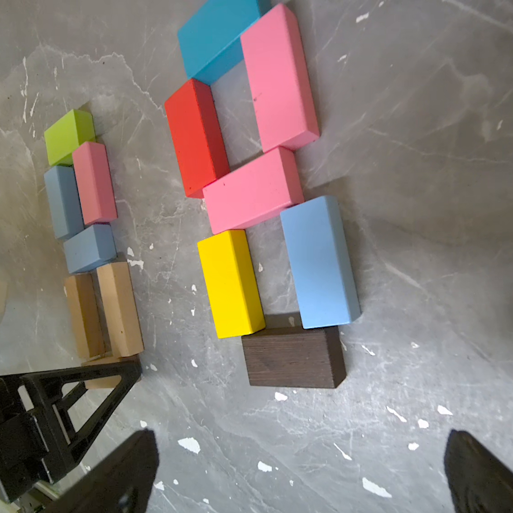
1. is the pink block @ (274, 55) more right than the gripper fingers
No
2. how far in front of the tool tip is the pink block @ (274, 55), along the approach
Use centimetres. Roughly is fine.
12cm
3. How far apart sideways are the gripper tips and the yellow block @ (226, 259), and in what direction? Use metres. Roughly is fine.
0.04m to the left
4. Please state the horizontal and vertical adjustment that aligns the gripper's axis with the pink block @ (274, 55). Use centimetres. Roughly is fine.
1cm to the left and 11cm up
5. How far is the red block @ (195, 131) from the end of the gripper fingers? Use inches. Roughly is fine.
7in
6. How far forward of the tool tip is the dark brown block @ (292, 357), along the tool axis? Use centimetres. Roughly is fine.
7cm
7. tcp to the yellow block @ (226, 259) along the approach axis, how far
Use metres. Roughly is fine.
0.11m
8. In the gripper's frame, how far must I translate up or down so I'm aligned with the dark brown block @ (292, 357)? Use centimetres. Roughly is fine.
3cm down
